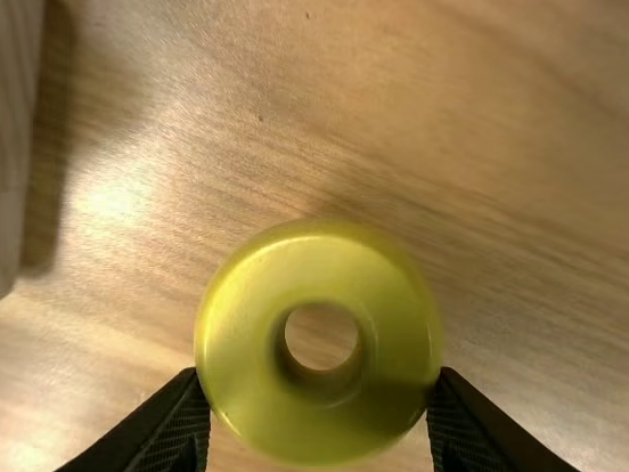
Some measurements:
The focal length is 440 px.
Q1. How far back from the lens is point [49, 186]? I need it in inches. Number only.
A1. 5

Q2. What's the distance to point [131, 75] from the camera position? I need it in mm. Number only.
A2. 111

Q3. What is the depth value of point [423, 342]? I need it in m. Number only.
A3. 0.08

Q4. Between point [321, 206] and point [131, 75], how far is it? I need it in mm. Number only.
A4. 59

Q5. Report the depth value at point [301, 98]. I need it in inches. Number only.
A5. 4

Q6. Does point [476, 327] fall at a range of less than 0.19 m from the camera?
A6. Yes

